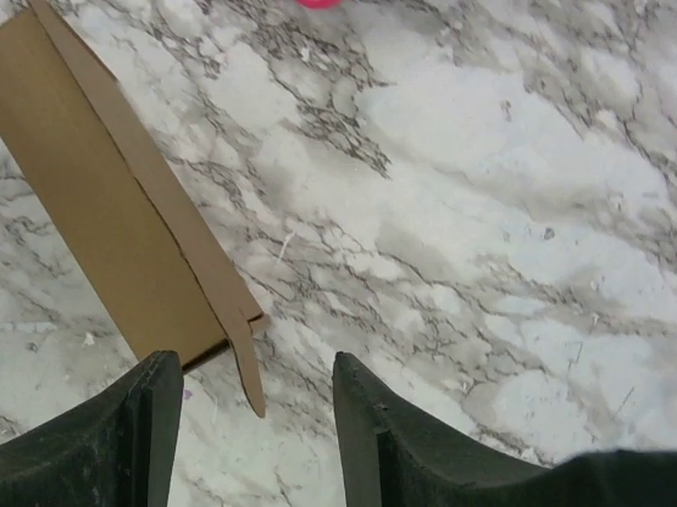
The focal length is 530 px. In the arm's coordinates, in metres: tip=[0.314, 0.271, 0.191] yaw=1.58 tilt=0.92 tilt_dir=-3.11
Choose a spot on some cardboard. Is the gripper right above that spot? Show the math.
Cardboard: pixel (178, 301)
Where the gripper would land: (277, 341)
Offset right in the picture ~ -0.040 m
Offset up in the picture ~ 0.021 m
Picture right, in the arm's axes = (cos(yaw), sin(yaw)) = (cos(1.58), sin(1.58)) = (-0.009, 1.000)
Picture up, in the arm's axes = (-sin(yaw), cos(yaw)) = (-1.000, -0.009)
Move = offset right * picture right + offset up * picture up = -0.040 * (-0.009, 1.000) + 0.021 * (-1.000, -0.009) = (-0.021, -0.040) m
Target = tip + move = (0.314, 0.271) + (-0.021, -0.040) = (0.293, 0.231) m
Distance to move = sqrt((-0.021)**2 + (-0.040)**2) = 0.045 m
Lined up (within 0.02 m)? 0.045 >= 0.02, so no
